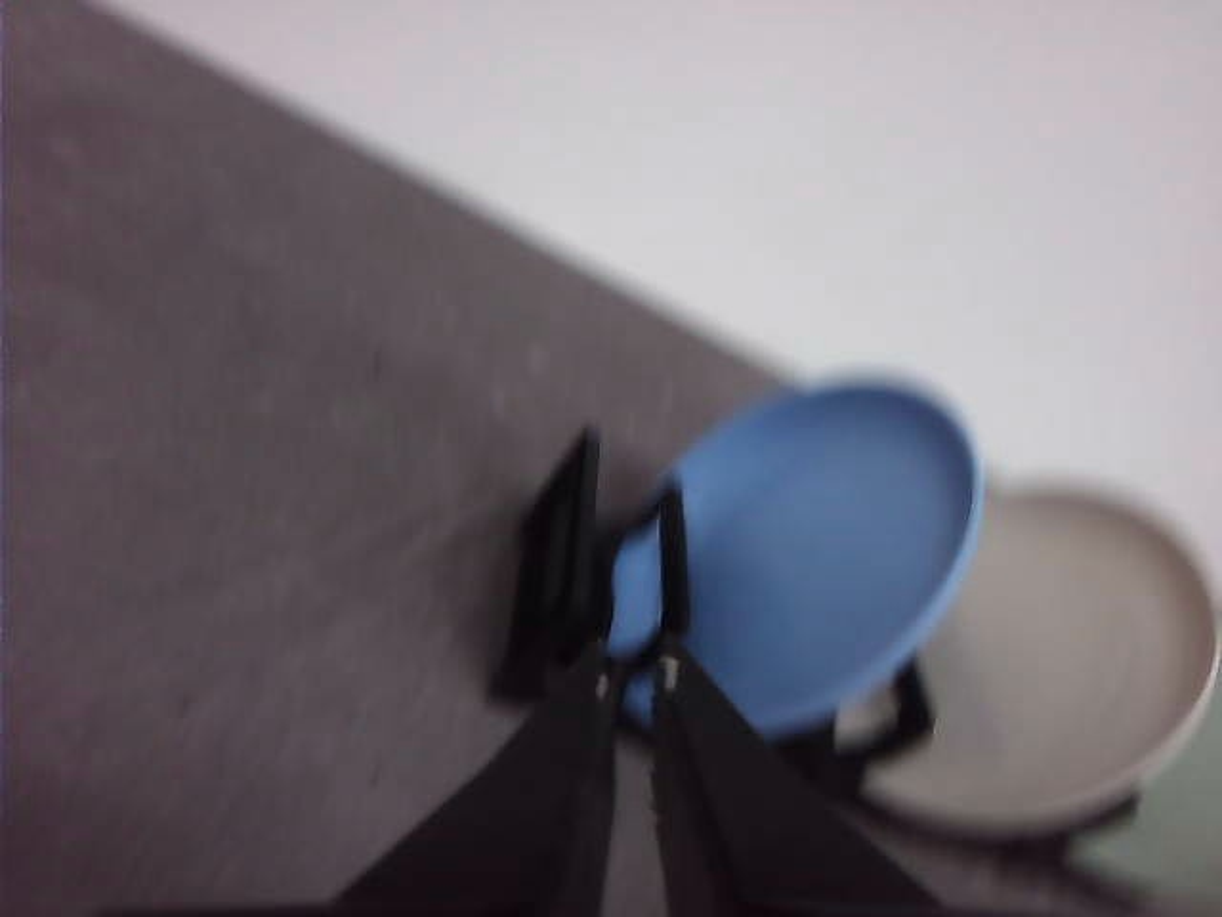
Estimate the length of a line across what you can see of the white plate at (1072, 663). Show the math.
True size ≈ 17.2 cm
Opposite edges: (997, 833), (1135, 512)
Size in pixels = √((1135 - 997)² + (833 - 512)²) = 349 px
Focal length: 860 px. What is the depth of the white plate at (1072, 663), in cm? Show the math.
Distance = focal length × true size / size in pixels = 860 × 17.2 / 349 = 42.4 cm
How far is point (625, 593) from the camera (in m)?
0.45
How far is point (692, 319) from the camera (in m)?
0.81
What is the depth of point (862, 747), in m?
0.44
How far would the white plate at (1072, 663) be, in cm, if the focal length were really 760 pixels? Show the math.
Distance = focal length × true size / size in pixels = 760 × 17.2 / 349 = 37.5 cm
